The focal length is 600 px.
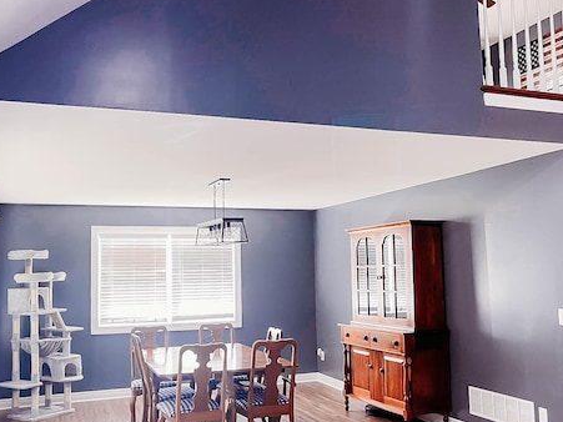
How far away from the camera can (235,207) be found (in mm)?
7900

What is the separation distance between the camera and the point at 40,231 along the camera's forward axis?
23.0 feet

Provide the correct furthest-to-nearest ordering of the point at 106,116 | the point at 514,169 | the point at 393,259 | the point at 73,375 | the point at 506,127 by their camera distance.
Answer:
1. the point at 73,375
2. the point at 393,259
3. the point at 514,169
4. the point at 506,127
5. the point at 106,116

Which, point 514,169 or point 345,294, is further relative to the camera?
point 345,294

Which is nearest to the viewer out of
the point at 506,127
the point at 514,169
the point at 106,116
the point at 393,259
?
the point at 106,116

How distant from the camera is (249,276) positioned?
7962 mm

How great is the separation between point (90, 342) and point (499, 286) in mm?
4725

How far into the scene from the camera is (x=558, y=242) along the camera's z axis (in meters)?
4.43

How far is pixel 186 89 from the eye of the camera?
3.17 m

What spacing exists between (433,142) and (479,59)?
2.11ft

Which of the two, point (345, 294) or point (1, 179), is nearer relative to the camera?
point (1, 179)

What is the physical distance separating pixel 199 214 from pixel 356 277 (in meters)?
2.44

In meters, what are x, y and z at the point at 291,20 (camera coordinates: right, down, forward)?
(0.06, -1.11, 3.50)

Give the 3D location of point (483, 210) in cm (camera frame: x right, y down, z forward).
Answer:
(175, -1, 518)

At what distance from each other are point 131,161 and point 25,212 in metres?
3.21

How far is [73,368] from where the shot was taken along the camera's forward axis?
6945 mm

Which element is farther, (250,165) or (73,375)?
(73,375)

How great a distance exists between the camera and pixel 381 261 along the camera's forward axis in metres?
5.90

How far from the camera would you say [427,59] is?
3.89 m

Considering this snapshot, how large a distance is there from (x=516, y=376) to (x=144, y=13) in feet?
12.6

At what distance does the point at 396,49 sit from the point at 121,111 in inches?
70.3

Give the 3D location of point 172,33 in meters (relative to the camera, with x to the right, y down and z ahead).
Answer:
(-0.58, -0.95, 3.19)

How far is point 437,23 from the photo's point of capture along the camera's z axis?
3.97 meters
